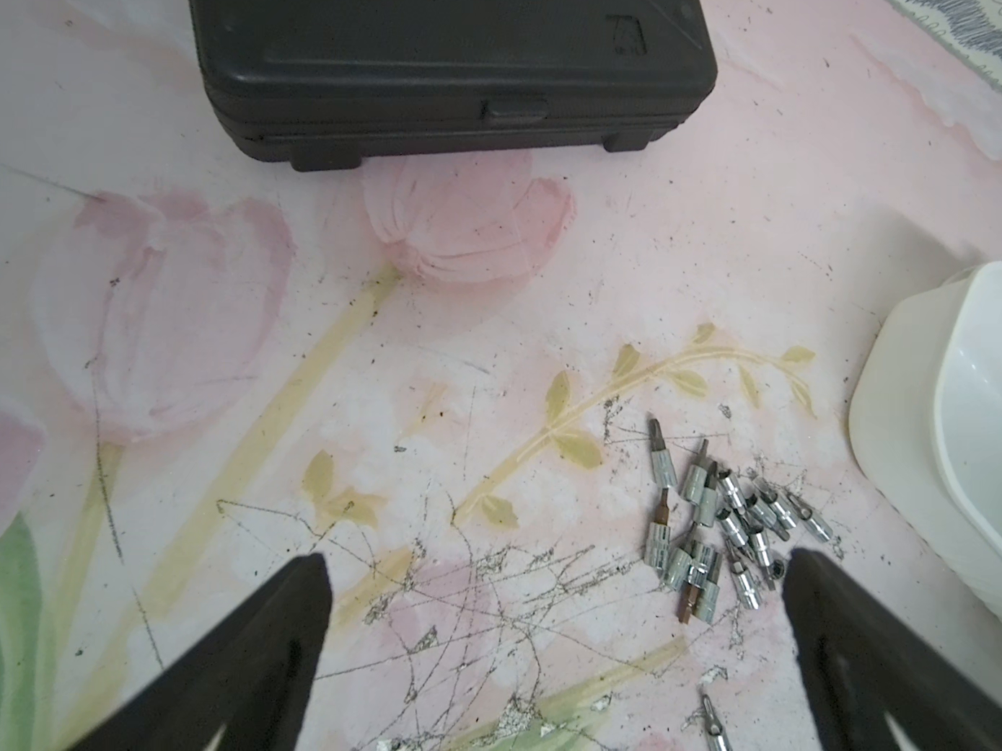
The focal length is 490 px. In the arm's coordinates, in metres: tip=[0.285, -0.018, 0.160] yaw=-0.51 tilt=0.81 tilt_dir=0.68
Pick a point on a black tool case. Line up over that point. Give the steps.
Black tool case: at (409, 19)
Going straight down, the gripper lands at: (446, 508)
Gap right in the picture ≈ -0.035 m
Gap up in the picture ≈ 0.177 m
Picture right, in the arm's axes = (cos(yaw), sin(yaw)) = (cos(-0.51), sin(-0.51)) = (0.873, -0.488)
Picture up, in the arm's axes = (-sin(yaw), cos(yaw)) = (0.488, 0.873)
Move = gap right × picture right + gap up × picture up = -0.035 × (0.873, -0.488) + 0.177 × (0.488, 0.873) = (0.056, 0.172) m
New position = tip + move = (0.285, -0.018) + (0.056, 0.172) = (0.341, 0.154) m
Distance to move = √(0.056² + 0.172²) = 0.181 m
Lined up to begin with (within 0.02 m)? 0.181 ≥ 0.02, so no
